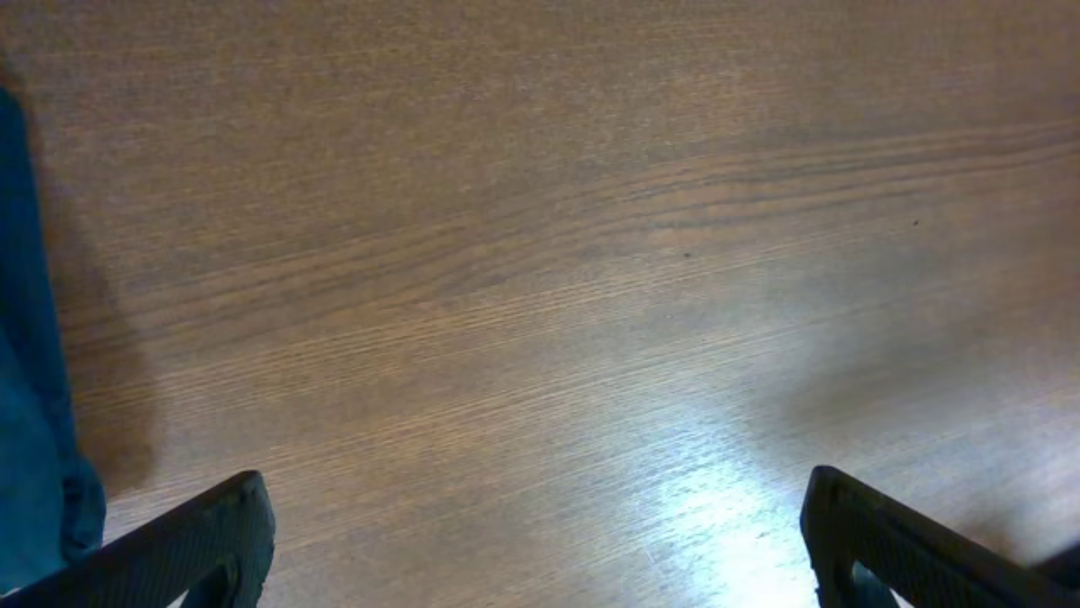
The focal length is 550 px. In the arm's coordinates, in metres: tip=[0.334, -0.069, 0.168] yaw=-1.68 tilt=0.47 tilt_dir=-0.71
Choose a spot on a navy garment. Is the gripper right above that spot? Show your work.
Navy garment: pixel (51, 487)
Where the gripper would land: (437, 347)
Gap right in the image: about -0.143 m
Gap up in the image: about -0.041 m
Image right, in the arm's axes = (cos(yaw), sin(yaw)) = (cos(-1.68), sin(-1.68)) = (-0.109, -0.994)
Image up, in the arm's axes = (-sin(yaw), cos(yaw)) = (0.994, -0.109)
Move = gap right * image right + gap up * image up = -0.143 * (-0.109, -0.994) + (-0.041) * (0.994, -0.109) = (-0.025, 0.147) m
Goal = tip + move = (0.334, -0.069) + (-0.025, 0.147) = (0.309, 0.078) m
Length of the move = sqrt((-0.025)^2 + 0.147^2) = 0.149 m
Lined up (within 0.02 m)? 0.149 >= 0.02, so no
